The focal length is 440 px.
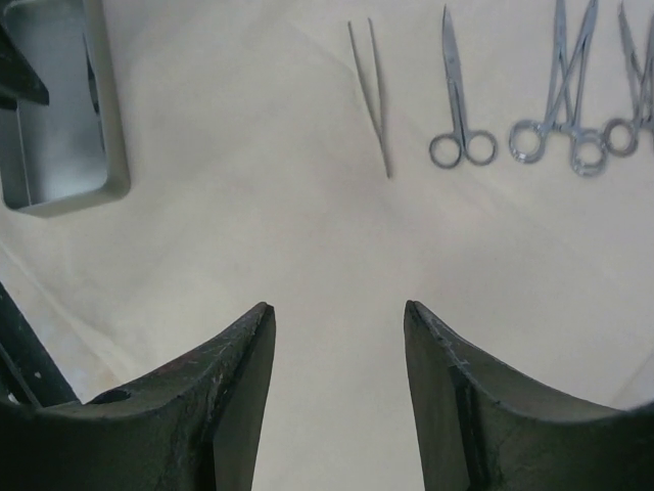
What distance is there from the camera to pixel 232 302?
0.35 metres

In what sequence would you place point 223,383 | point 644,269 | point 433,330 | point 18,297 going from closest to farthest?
point 223,383 < point 433,330 < point 644,269 < point 18,297

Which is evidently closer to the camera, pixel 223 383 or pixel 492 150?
pixel 223 383

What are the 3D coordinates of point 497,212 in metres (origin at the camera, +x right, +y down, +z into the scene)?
(0.132, -0.026, 0.336)

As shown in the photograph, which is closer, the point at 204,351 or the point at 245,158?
the point at 204,351

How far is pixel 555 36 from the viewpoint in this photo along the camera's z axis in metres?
0.35

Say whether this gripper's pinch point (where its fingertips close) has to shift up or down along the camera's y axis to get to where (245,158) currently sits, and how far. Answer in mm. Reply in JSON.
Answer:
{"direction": "up", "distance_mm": 92}

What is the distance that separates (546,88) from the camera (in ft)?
1.13

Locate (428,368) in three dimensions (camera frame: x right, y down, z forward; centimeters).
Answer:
(2.5, 3.0, 10.7)

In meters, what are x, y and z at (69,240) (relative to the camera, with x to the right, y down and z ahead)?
(-0.208, -0.004, 0.368)

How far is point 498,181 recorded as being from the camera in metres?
0.34

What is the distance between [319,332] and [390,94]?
0.20 meters

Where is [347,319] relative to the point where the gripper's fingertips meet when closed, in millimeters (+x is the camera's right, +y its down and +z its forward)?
(12, 35, 188)

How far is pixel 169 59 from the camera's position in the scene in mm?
378

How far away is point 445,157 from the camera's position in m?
0.34

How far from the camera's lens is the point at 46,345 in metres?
0.36

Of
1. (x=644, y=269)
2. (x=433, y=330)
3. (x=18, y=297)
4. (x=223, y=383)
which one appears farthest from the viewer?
(x=18, y=297)

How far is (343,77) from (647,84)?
0.24m

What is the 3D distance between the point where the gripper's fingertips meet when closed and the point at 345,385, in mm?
201

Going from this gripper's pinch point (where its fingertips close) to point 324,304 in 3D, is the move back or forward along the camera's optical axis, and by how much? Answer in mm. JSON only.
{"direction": "forward", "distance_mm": 191}

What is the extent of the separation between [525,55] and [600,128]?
0.08 metres

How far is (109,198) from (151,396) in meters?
0.33

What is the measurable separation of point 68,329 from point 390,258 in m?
0.26

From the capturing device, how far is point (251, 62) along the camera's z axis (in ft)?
1.22

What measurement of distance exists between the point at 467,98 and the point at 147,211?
0.27 meters

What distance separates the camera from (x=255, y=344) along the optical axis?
0.12 meters

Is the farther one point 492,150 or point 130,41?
point 130,41
